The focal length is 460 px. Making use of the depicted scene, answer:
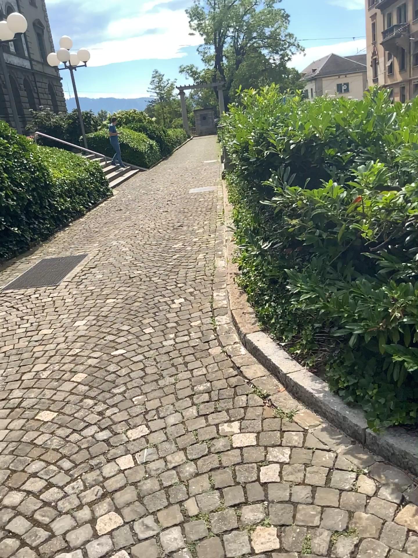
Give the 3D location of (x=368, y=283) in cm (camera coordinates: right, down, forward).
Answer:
(72, 5, 208)

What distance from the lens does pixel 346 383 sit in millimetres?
2242

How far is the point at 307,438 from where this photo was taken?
6.87 ft

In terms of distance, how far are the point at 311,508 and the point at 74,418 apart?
4.49 ft

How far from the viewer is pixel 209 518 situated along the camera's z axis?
1734mm

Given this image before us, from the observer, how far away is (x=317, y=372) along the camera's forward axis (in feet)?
8.12

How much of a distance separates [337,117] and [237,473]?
1.88 meters

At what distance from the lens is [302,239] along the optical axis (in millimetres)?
2699

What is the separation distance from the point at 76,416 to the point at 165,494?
85 cm

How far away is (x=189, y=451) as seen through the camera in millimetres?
2146

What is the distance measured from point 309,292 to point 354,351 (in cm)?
36

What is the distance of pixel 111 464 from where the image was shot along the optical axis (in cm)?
213

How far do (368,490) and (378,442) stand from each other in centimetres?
29

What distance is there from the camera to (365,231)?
7.10 ft

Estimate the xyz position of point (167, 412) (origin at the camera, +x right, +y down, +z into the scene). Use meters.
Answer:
(-0.22, 0.74, 2.47)

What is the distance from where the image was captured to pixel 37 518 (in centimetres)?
187

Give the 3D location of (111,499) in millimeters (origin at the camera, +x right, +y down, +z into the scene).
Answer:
(-401, 934, 1915)
